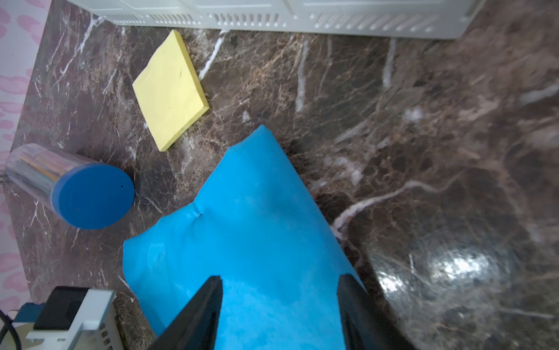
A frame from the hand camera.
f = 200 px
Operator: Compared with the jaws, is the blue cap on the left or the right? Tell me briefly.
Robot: left
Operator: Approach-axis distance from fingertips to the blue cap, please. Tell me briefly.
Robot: Still 11.2 cm.
